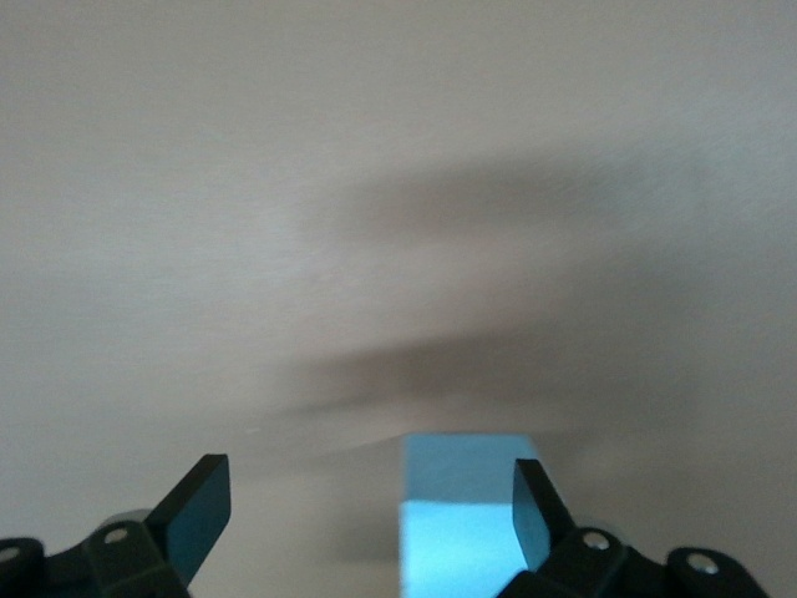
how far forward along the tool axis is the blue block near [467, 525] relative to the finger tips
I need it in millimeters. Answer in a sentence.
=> Looking down the gripper's axis, the fingertips are behind the blue block near [467, 525] by 19 mm.
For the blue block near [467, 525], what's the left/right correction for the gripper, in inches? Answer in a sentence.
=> The lateral move that lines the hand up with the blue block near [467, 525] is 1.4 in to the right.
